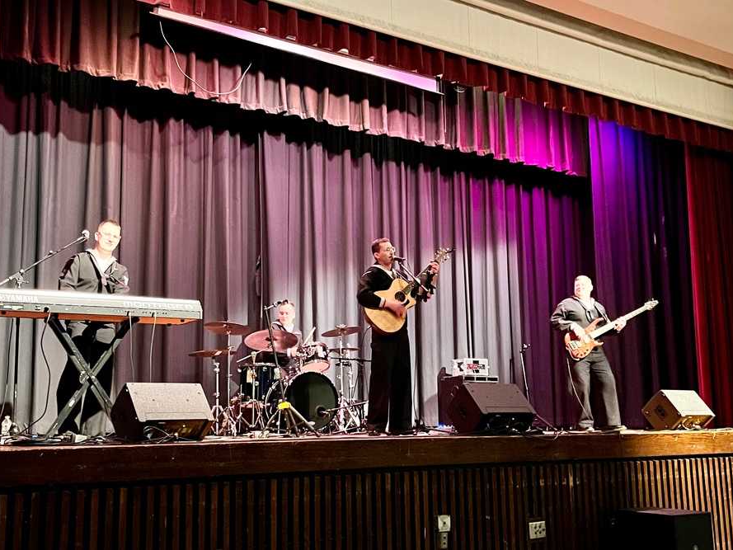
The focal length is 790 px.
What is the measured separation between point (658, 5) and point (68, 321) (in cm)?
557

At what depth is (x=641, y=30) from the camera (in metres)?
7.51

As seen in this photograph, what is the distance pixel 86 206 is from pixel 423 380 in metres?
3.78

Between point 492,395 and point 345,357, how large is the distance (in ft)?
8.21

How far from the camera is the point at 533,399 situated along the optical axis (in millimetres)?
8701

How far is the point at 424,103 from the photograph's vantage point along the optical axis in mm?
7543

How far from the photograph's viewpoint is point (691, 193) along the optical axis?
869 centimetres

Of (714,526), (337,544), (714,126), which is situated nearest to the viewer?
(337,544)

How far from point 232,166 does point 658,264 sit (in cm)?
486

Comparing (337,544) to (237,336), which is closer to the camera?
(337,544)

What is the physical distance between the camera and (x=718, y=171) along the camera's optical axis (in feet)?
29.0

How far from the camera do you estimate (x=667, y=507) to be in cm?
509

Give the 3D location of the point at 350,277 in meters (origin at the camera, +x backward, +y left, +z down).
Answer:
(-7.93, 0.16, 0.02)

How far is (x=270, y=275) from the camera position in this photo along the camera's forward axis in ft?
24.2

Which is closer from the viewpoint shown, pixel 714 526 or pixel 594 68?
pixel 714 526

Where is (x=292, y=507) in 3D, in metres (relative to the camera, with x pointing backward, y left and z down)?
(-3.83, 0.36, 1.14)

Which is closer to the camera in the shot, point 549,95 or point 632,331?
point 549,95

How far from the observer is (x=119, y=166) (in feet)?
22.2

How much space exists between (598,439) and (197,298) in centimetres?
373

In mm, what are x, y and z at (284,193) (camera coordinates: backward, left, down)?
(-7634, 795, -795)

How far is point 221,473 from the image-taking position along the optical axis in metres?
3.64

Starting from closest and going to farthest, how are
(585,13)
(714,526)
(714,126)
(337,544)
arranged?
(337,544) < (714,526) < (585,13) < (714,126)

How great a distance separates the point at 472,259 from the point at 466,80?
2507mm
